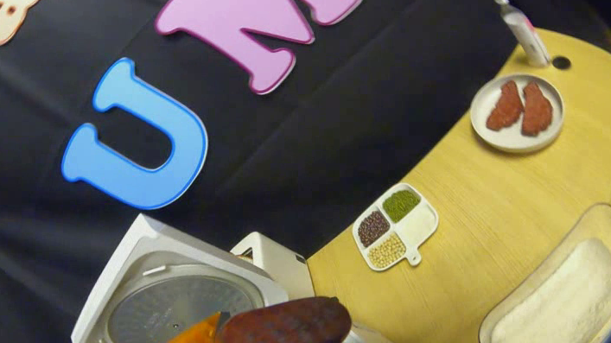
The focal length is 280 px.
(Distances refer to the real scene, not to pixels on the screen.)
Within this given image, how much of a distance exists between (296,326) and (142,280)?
0.224m

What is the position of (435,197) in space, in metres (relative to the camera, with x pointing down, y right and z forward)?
(0.051, 0.254, 0.494)

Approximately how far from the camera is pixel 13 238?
17.97 inches

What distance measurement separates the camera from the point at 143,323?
0.735 ft

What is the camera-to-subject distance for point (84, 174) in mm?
487

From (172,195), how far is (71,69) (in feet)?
1.343

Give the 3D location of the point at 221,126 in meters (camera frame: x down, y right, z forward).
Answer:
(-0.107, -0.168, 0.543)

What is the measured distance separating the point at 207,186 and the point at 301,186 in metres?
0.213

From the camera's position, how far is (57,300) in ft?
1.775

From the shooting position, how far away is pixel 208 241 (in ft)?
2.103

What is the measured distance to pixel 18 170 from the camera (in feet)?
1.416

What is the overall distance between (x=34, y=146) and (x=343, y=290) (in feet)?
2.732

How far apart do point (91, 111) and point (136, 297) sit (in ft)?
1.543

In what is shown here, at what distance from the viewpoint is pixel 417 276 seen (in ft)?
1.358

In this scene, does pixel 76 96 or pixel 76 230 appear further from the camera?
pixel 76 230

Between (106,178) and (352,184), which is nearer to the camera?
(106,178)

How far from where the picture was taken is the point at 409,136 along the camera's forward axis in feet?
2.117

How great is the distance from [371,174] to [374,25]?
0.397 meters

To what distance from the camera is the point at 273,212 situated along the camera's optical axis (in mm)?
649

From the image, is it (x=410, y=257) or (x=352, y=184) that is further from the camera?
(x=352, y=184)

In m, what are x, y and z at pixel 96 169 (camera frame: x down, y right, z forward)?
(-0.013, -0.463, 0.492)
